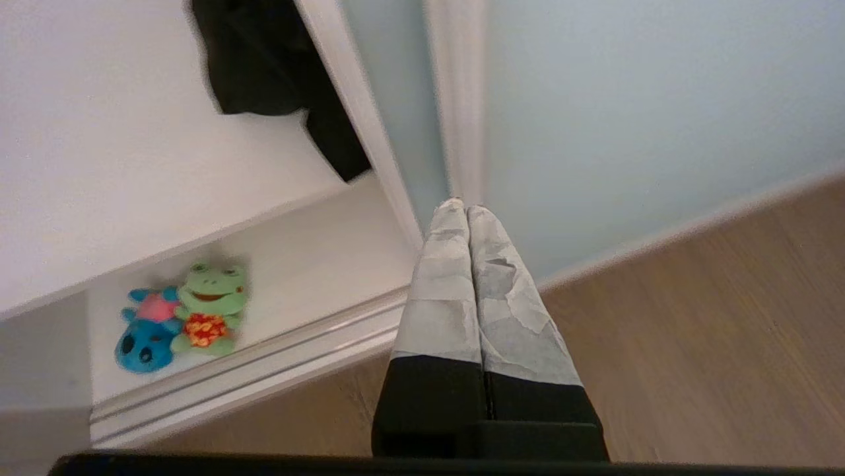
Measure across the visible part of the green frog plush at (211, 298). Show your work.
True size ≈ 17.2 cm
Endpoints: (205, 352), (215, 269)
Apparent size = √((215 − 205)² + (352 − 269)²) = 84 px
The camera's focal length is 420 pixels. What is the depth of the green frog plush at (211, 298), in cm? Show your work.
Distance from the camera = focal length × true size / apparent size = 420 × 17.2 / 84 = 86.0 cm
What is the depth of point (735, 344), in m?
0.92
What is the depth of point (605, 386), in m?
0.91
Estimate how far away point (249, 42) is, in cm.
38.0
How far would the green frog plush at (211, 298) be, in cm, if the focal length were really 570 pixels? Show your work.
Distance from the camera = focal length × true size / apparent size = 570 × 17.2 / 84 = 116.7 cm
